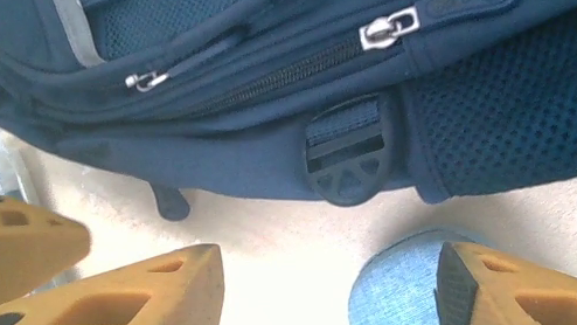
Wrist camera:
Should the black buckle at (x=345, y=163) go down or up in the frame in order to reach the blue-grey pouch at (x=394, y=318)?

down

Which way do we move the blue-grey pouch at (x=394, y=318) to line it up with the gripper, right or left in the photo?

left

Is a 2 centimeters forward movement of the gripper going to undershoot the black buckle at (x=345, y=163) with the fingertips?

yes

